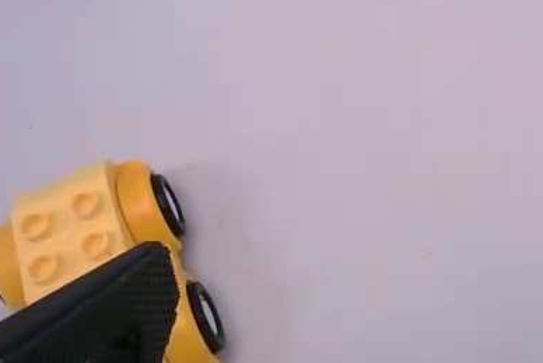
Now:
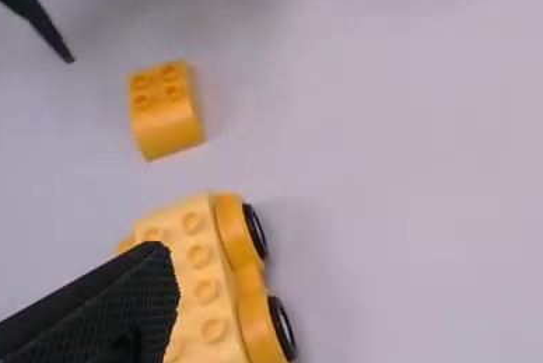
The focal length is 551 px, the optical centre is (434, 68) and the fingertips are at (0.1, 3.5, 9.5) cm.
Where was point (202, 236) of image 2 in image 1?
[100, 220]
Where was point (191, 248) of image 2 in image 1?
[86, 237]
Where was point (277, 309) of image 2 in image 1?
[199, 295]
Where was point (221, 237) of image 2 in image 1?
[126, 219]
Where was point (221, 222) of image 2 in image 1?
[125, 201]
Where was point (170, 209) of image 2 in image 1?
[56, 190]
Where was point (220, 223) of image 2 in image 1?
[123, 203]
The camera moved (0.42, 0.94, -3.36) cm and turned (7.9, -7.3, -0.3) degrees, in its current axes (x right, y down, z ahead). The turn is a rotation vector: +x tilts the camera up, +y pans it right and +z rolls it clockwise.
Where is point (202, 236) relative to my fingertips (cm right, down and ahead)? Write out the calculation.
Same point in image 1: (100, 220)
Lens distortion: small
Corrected for the turn = (100, 220) rotated by (-7.9, 7.3, 0.3) degrees = (176, 291)
Disparity in y = 291 - 236 = 55 px
Pixels from centre = 291 - 68 = 223 px
Depth = (focal length · move down - pixels from centre · move ahead) / disparity = (551 · 0.94 - 223 · (-3.36)) / 55 = (517.94 - (-749.28)) / 55 = 1267.22 / 55 = 23.0 cm
Right of the camera = (x - centre x) · depth / focal length = (202 - 434) · 23.0 / 551 = -9.7 cm
Down from the camera = (y - centre y) · depth / focal length = (236 - 68) · 23.0 / 551 = 7.0 cm
From the fingertips = (right, down, depth) - fingertips = (-9.7, 7.0, 23.0) - (0.1, 3.5, 9.5) = (-9.8, 3.5, 13.5) cm
Between the fingers? no
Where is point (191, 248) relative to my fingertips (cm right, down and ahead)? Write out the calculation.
Same point in image 1: (86, 237)
Lens distortion: small
Corrected for the turn = (86, 237) rotated by (-7.9, 7.3, 0.3) degrees = (162, 307)
Disparity in y = 307 - 248 = 59 px
Pixels from centre = 307 - 68 = 239 px
Depth = (focal length · move down - pixels from centre · move ahead) / disparity = (551 · 0.94 - 239 · (-3.36)) / 59 = (517.94 - (-803.04)) / 59 = 1320.98 / 59 = 22.4 cm
Right of the camera = (x - centre x) · depth / focal length = (191 - 434) · 22.4 / 551 = -9.9 cm
Down from the camera = (y - centre y) · depth / focal length = (248 - 68) · 22.4 / 551 = 7.3 cm
From the fingertips = (right, down, depth) - fingertips = (-9.9, 7.3, 22.4) - (0.1, 3.5, 9.5) = (-10.0, 3.8, 12.9) cm
Between the fingers? no
